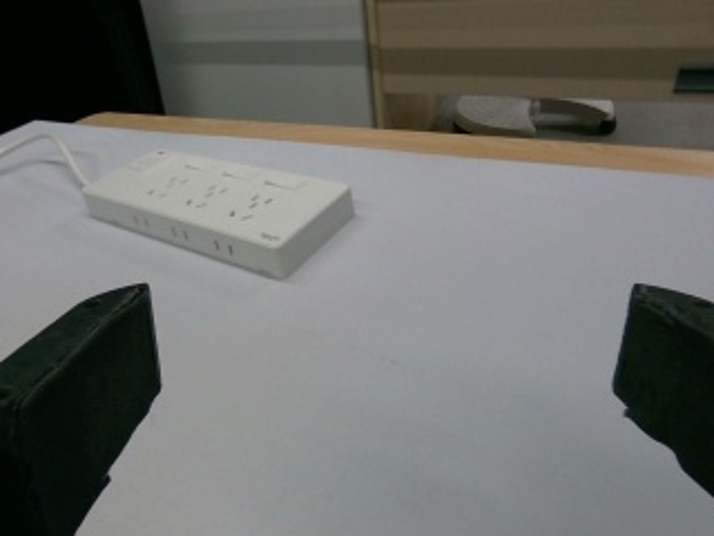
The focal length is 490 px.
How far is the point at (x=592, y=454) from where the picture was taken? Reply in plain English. 19.0 cm, roughly.
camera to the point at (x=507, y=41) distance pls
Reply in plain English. Roughly 133.3 cm.
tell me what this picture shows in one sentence a white power strip with a cord sits on a white table with a wooden edge, seen between two dark gripper fingers, with cabinets or panels and part of a chair base in the background.
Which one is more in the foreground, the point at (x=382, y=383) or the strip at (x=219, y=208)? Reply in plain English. Should be the point at (x=382, y=383).
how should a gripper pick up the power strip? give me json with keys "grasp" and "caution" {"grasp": "close the fingers across its narrow width, near the middle of the long sides", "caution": "keep clear of the sockets and don't tug on the attached cord"}
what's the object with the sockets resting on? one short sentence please it's resting on the white tabletop.
